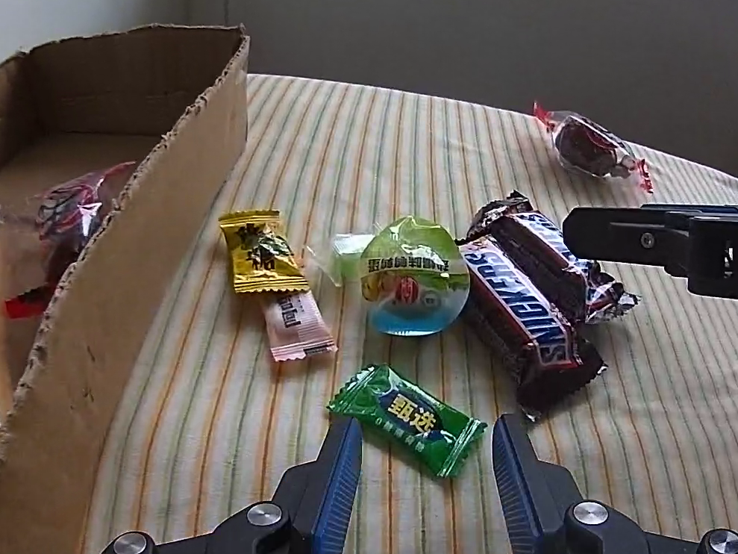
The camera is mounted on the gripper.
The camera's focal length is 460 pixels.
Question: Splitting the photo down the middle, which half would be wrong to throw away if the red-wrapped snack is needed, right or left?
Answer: left

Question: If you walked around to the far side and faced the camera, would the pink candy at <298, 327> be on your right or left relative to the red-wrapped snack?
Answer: left

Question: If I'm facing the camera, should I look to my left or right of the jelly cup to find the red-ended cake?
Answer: left

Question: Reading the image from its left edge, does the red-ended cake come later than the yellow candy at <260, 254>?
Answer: yes

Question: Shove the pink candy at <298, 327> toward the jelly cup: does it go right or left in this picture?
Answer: right

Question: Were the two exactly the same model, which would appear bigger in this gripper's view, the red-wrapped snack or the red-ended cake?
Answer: the red-wrapped snack

